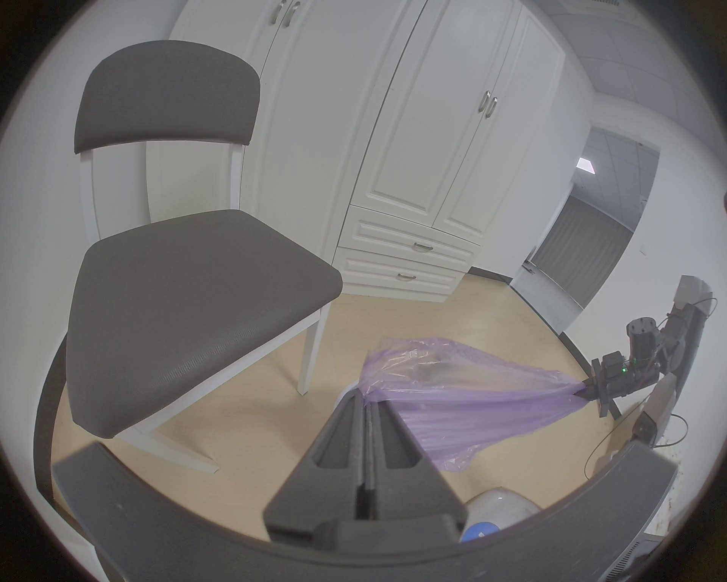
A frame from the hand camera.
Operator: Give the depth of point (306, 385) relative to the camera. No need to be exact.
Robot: approximately 0.51 m
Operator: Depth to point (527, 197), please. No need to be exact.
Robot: approximately 1.45 m
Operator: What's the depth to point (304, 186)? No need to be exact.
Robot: approximately 0.62 m
